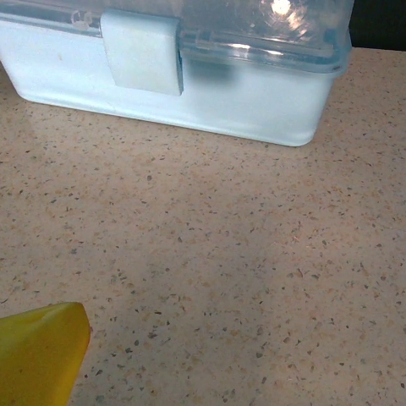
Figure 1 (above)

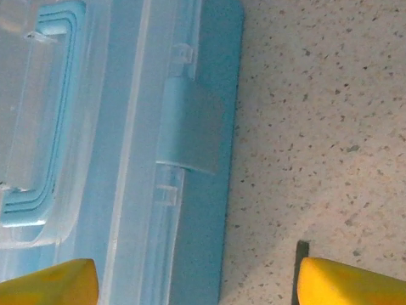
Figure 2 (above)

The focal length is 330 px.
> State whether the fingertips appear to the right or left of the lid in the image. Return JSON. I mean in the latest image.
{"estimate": "right"}
